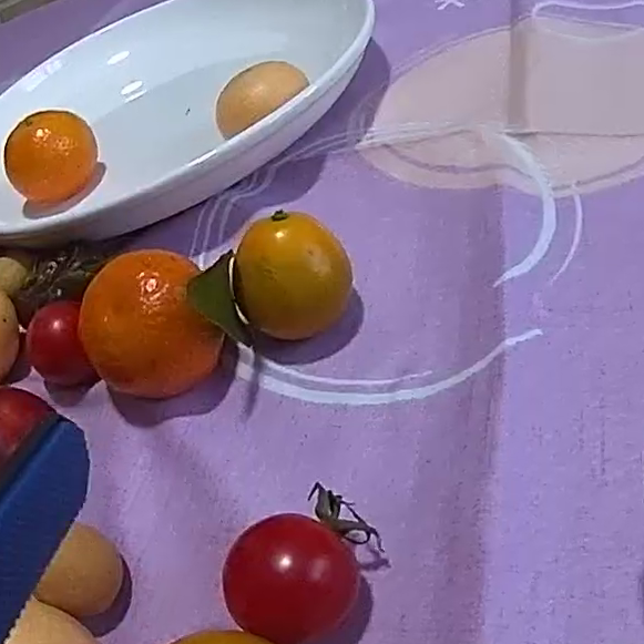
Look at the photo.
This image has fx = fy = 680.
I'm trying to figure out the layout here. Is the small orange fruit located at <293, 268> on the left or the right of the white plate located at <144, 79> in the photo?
right
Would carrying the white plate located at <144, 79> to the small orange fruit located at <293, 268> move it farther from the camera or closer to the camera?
closer
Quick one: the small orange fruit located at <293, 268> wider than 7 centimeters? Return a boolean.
false
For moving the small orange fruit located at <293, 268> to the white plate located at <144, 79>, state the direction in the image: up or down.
up
